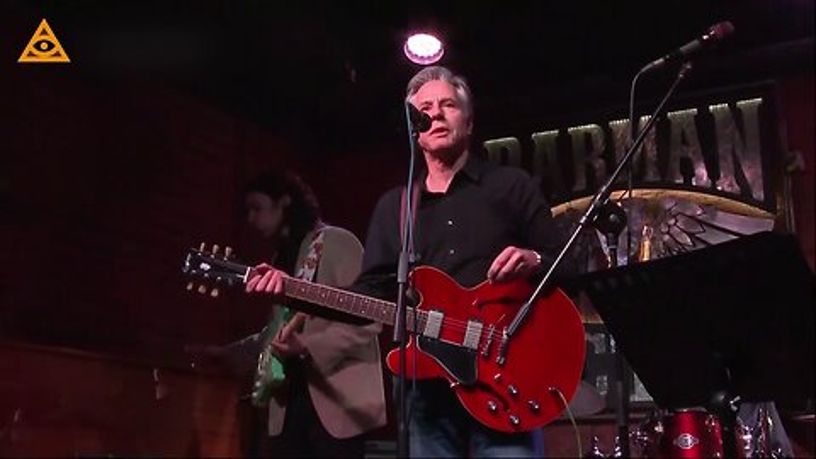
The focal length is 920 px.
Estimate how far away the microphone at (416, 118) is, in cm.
269.3
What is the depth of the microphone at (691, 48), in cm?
279.9
